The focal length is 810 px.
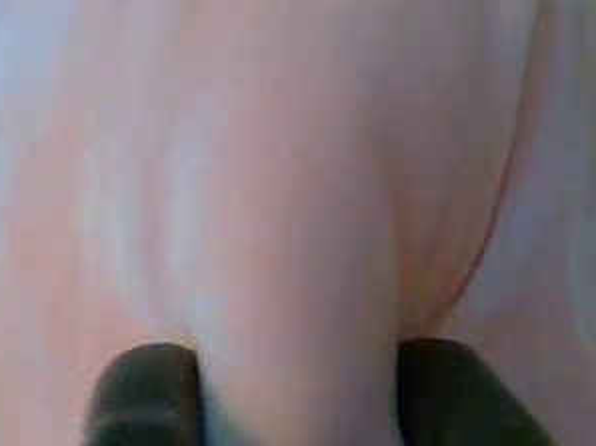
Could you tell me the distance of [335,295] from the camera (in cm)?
8.4

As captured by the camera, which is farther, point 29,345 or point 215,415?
point 29,345

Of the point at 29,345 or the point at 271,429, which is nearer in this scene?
the point at 271,429

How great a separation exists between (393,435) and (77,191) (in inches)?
2.64

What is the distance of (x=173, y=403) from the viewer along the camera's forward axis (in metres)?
0.073

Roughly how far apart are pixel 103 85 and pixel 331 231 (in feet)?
0.176

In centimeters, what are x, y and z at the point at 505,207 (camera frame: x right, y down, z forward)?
(2.8, -0.2, 11.3)

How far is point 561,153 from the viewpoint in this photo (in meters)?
0.124

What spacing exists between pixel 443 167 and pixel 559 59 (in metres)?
0.038

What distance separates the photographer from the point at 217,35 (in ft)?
0.355

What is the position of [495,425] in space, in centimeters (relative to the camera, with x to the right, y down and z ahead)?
(1.8, 1.9, 7.4)

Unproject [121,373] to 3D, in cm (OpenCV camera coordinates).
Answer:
(-1.8, 1.5, 7.8)

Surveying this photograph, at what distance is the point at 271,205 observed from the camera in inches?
3.55

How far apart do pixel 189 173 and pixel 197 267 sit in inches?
0.53

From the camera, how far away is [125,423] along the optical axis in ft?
0.229

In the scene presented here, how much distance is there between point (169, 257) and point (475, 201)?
0.135 ft

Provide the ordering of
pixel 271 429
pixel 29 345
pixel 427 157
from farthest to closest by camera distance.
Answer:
pixel 29 345 → pixel 427 157 → pixel 271 429

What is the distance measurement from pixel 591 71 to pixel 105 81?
0.080m

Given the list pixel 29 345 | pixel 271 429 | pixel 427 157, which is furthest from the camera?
pixel 29 345

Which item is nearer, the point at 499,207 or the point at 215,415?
the point at 215,415

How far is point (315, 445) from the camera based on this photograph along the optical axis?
0.246 ft

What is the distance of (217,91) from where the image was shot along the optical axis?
102 mm

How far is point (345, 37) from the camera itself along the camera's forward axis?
0.344 feet
